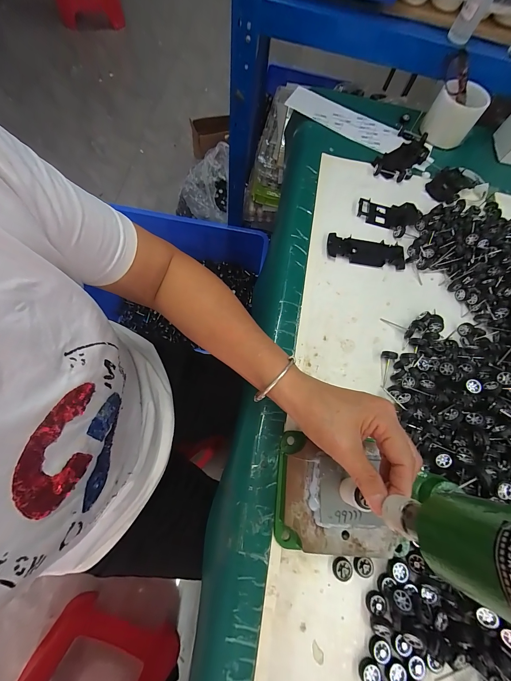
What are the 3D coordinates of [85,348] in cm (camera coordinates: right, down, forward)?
(-14.0, 0.7, 23.2)

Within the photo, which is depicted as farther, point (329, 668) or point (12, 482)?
point (329, 668)

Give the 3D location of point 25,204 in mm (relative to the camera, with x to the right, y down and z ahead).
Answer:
(-151, -90, 185)

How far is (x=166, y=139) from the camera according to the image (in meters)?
1.558

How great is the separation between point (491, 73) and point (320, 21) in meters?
0.331

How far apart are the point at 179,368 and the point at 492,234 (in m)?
0.607

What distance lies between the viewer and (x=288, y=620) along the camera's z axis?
11.04 inches

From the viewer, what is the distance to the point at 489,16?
0.489m

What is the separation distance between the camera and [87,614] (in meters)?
0.832

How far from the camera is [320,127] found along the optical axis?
0.535 metres

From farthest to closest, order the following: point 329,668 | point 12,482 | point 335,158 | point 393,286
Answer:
point 335,158
point 393,286
point 329,668
point 12,482

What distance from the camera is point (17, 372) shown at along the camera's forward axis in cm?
18.4

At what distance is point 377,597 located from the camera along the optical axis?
0.288 m

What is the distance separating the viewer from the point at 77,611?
842mm

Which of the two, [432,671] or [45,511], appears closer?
[45,511]

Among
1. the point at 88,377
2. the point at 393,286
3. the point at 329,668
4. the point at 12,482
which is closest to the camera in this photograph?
the point at 12,482

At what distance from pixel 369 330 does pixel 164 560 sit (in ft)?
1.611

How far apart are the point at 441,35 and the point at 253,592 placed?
0.883 metres

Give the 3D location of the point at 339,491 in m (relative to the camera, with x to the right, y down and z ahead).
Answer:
(0.087, 0.155, 0.287)

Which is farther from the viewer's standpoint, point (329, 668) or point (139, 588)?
point (139, 588)

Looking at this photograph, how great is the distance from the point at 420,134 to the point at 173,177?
146.1 cm

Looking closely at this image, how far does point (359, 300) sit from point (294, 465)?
250mm

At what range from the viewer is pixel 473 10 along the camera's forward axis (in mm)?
452
